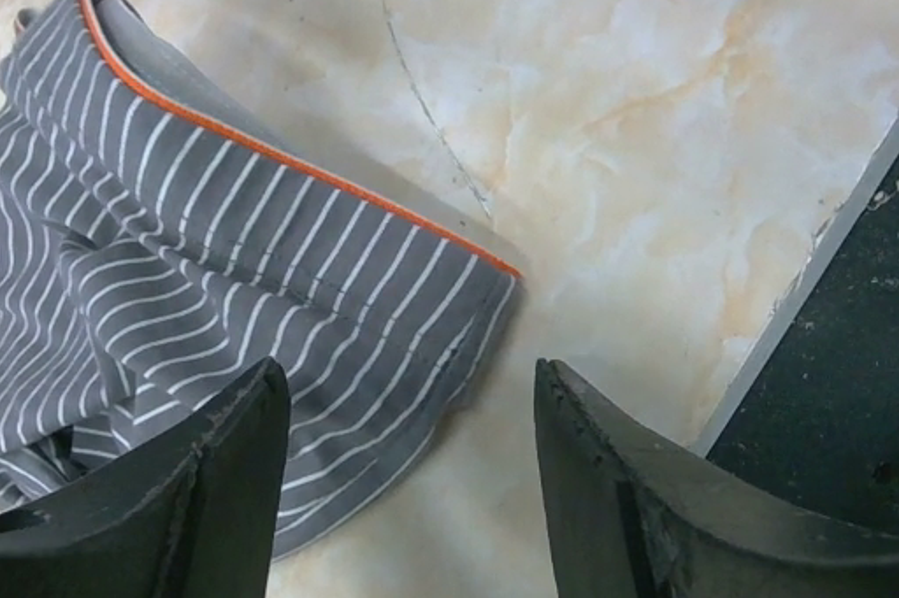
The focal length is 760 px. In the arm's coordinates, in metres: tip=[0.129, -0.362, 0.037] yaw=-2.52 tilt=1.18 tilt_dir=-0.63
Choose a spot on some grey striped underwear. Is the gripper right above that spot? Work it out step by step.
Grey striped underwear: at (165, 256)
Going straight down, the gripper lands at: (450, 385)
Error right in the picture: about -0.056 m
Error up in the picture: about 0.030 m
Picture right, in the arm's axes = (cos(yaw), sin(yaw)) = (cos(-2.52), sin(-2.52)) = (-0.813, -0.582)
Picture up, in the arm's axes = (-sin(yaw), cos(yaw)) = (0.582, -0.813)
Move = error right * picture right + error up * picture up = -0.056 * (-0.813, -0.582) + 0.030 * (0.582, -0.813) = (0.063, 0.008) m
Target = tip + move = (0.129, -0.362) + (0.063, 0.008) = (0.192, -0.354) m
Distance to move = sqrt(0.063^2 + 0.008^2) = 0.064 m
Lined up (within 0.02 m)? 0.064 >= 0.02, so no
